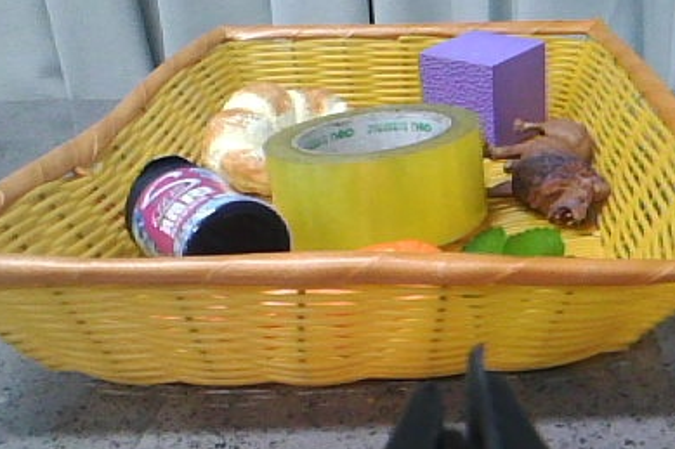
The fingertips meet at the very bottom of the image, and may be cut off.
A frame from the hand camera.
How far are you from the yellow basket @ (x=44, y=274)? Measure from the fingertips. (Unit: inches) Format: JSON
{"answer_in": 7.5}
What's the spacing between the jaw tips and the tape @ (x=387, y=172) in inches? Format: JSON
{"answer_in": 11.0}
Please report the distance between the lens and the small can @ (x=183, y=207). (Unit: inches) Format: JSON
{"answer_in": 14.1}
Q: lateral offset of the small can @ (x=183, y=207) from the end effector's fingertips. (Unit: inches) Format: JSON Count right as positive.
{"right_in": -4.5}
